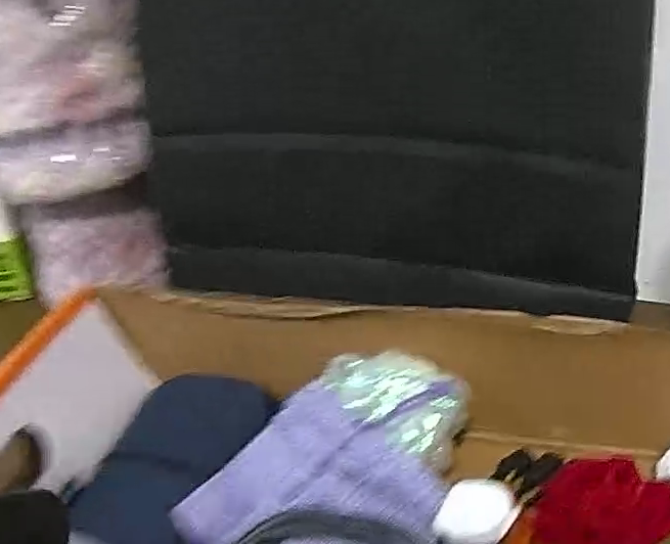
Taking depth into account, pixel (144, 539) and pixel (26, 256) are 0.309 meters apart.
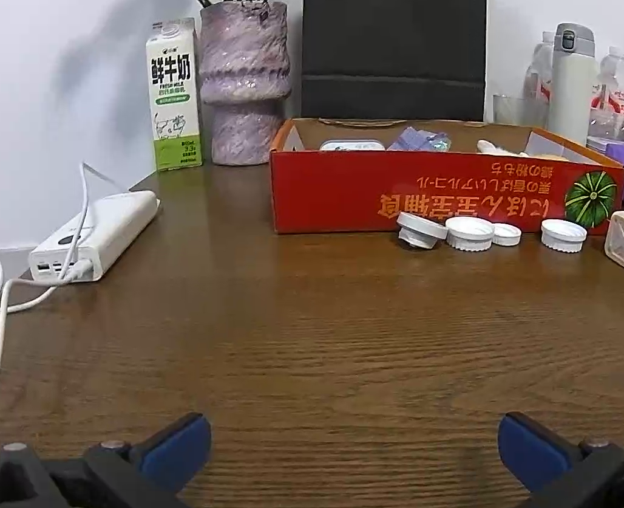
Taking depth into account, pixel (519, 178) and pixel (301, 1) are 0.475 meters apart.
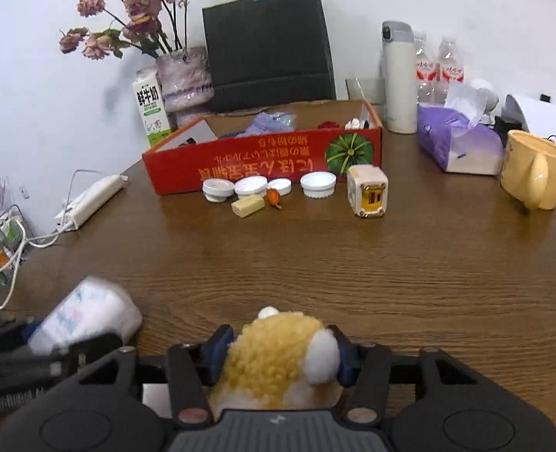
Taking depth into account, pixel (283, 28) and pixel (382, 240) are 0.470 meters apart.
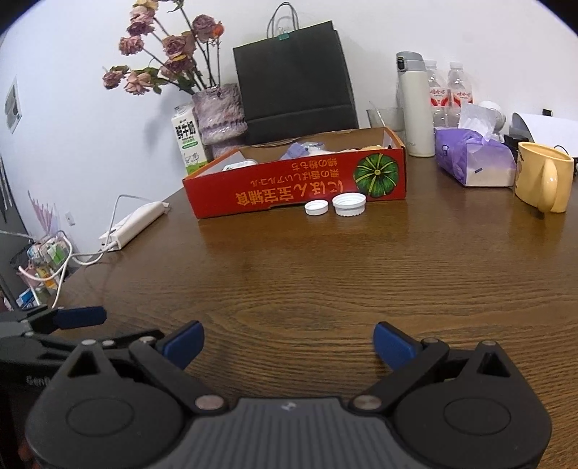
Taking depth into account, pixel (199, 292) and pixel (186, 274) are 0.046 meters apart.
